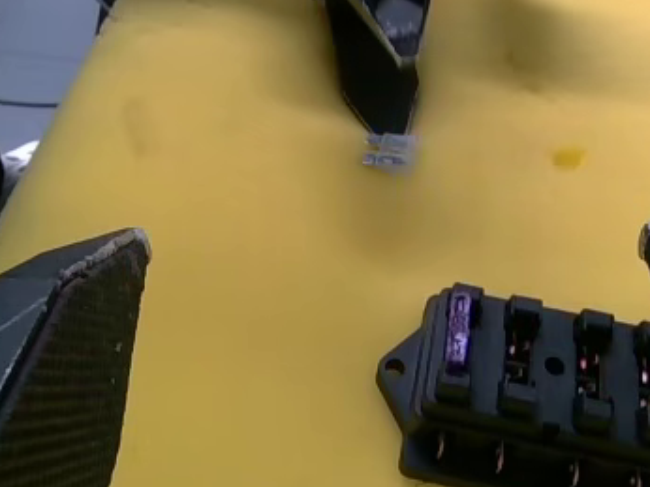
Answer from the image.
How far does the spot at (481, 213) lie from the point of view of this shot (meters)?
0.236
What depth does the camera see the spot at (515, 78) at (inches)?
10.8
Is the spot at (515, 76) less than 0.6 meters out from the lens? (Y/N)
Y
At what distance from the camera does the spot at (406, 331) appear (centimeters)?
21.2
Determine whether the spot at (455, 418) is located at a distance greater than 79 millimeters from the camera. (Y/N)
Y
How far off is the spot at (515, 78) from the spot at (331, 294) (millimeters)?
118
